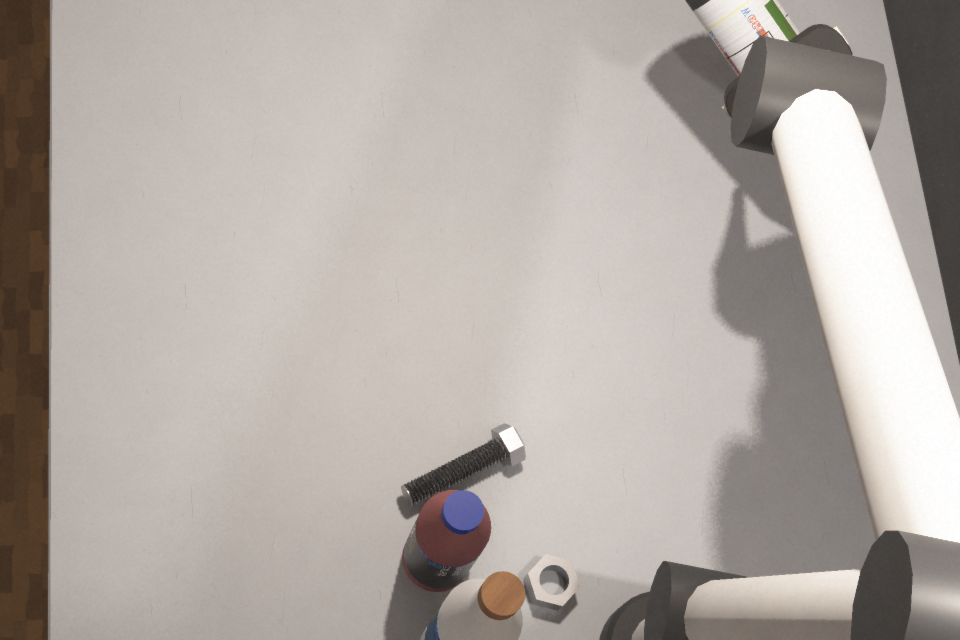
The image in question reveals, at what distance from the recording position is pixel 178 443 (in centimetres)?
129.8

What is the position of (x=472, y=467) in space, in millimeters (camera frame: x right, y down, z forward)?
(-6, 122, 1305)

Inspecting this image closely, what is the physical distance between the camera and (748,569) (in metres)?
1.334

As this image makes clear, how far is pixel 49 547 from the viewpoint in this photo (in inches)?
49.31

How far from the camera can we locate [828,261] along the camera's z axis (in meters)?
0.875

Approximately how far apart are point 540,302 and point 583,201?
4.32 inches

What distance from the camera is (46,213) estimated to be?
2.344 m

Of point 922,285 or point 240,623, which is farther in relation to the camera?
point 922,285

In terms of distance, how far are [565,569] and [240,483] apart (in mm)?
275

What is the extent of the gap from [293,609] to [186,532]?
0.107 metres

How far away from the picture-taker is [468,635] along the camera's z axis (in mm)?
1114

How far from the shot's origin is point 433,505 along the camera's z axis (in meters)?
1.184

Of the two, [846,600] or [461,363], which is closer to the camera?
[846,600]

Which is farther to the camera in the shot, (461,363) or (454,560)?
(461,363)

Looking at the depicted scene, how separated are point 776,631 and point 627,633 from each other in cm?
36.9

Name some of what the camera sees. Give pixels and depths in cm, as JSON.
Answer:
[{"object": "bottle", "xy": [446, 540], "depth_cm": 117.0}]

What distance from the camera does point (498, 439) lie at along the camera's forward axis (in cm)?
131.8

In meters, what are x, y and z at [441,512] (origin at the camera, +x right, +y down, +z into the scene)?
(-0.028, 0.141, 1.159)
